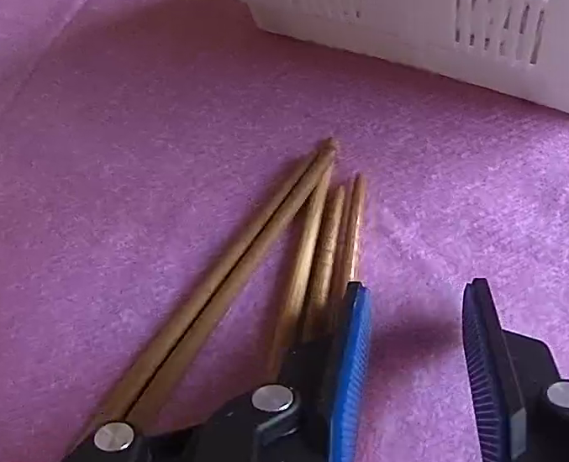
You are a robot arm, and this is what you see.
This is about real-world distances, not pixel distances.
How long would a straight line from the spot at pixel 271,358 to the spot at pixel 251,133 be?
7.2 centimeters.
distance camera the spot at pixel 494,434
7.5 centimeters.
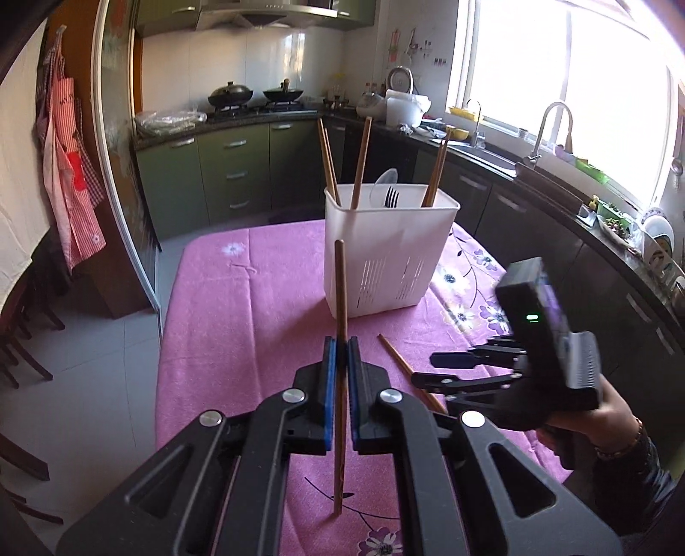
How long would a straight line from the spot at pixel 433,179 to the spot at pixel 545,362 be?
24.1 centimeters.
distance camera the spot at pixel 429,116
136.4 centimeters.
